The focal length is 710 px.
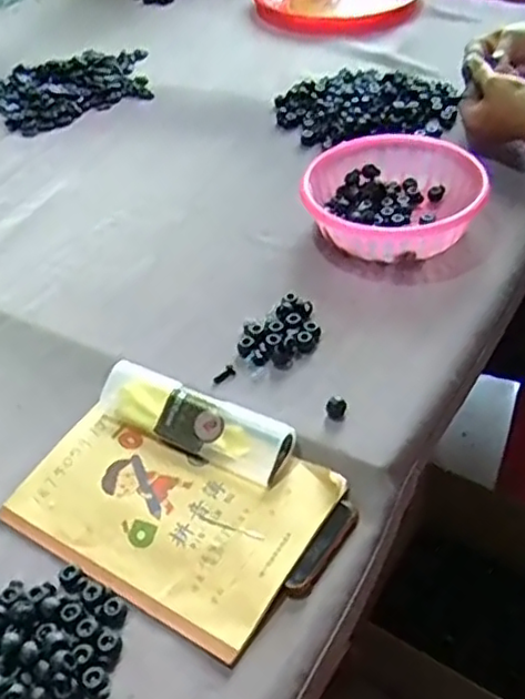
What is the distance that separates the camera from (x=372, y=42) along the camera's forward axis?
104.7cm

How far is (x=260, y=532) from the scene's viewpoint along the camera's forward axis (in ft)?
1.537

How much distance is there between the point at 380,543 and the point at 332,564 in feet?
0.120

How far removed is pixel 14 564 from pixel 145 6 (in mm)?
1081

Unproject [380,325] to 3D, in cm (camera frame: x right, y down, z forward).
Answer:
(9.9, -2.0, 59.1)

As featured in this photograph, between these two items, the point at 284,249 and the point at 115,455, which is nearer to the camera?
the point at 115,455

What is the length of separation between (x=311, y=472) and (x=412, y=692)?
465 mm

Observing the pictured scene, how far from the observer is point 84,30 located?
1199 mm

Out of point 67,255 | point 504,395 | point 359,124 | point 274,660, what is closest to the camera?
point 274,660

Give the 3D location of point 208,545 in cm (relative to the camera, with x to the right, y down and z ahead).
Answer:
(-3.6, 13.0, 46.6)

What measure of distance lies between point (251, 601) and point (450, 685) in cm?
41.5

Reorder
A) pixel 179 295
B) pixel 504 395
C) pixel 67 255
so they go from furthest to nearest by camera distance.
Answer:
pixel 504 395 > pixel 67 255 > pixel 179 295

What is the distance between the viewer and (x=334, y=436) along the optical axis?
0.512m

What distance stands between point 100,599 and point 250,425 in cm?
15.6

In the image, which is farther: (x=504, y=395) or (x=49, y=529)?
(x=504, y=395)

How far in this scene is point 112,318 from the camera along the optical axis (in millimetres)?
629

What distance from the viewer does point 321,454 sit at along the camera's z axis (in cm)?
50.6

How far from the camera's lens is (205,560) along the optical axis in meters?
0.458

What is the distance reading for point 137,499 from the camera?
1.632 ft

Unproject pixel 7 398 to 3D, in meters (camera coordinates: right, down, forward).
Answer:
(-0.208, 0.041, 0.583)

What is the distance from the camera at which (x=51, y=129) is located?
0.934m

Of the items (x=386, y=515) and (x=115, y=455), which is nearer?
(x=386, y=515)

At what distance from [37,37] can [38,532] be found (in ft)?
3.139
